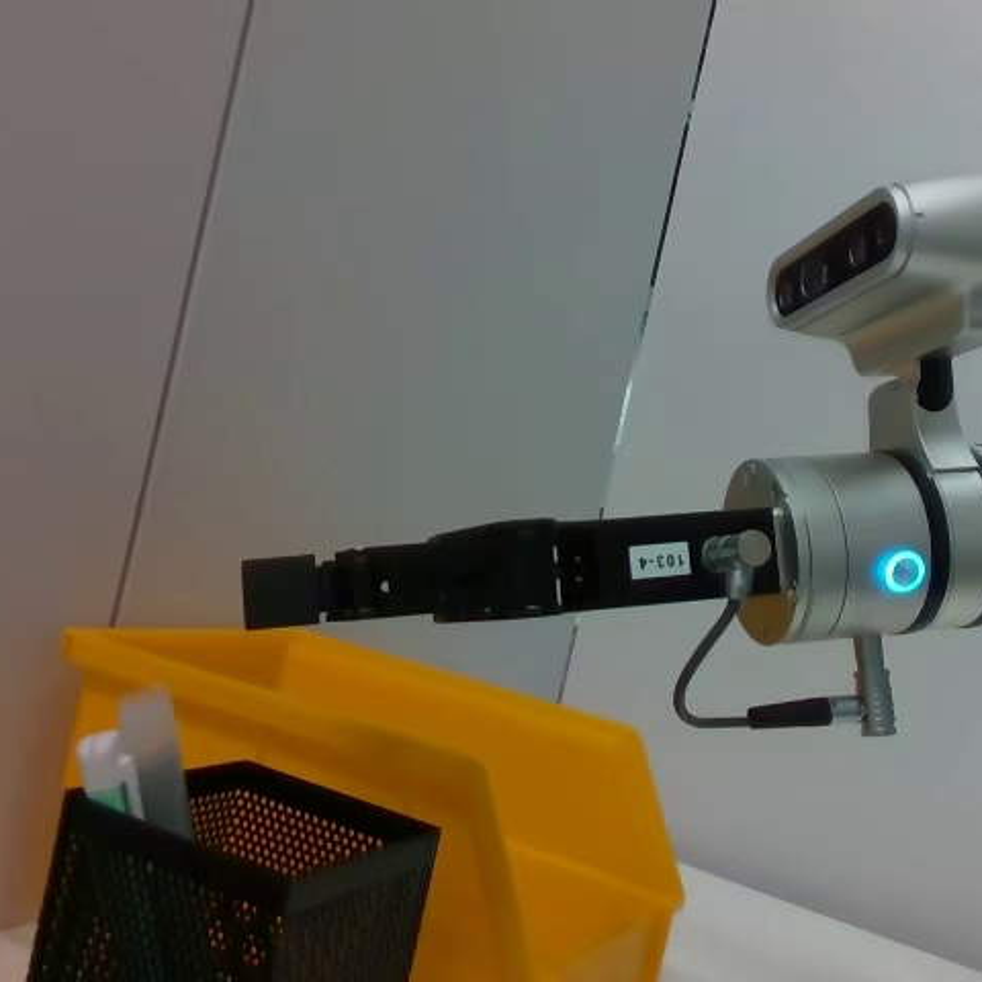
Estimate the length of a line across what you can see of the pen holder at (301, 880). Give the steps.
Physical size ≈ 9.6 cm
Edge pixels: (52, 872), (430, 872)
Size in pixels = 430 - 52 = 378 px
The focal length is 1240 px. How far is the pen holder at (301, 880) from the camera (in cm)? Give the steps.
Depth = focal length × physical size / size in pixels = 1240 × 9.6 / 378 = 31.5 cm
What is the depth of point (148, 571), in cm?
51.3
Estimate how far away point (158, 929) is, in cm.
30.1
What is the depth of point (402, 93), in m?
0.598
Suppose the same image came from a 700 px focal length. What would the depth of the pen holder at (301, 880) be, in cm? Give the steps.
Depth = focal length × physical size / size in pixels = 700 × 9.6 / 378 = 17.8 cm
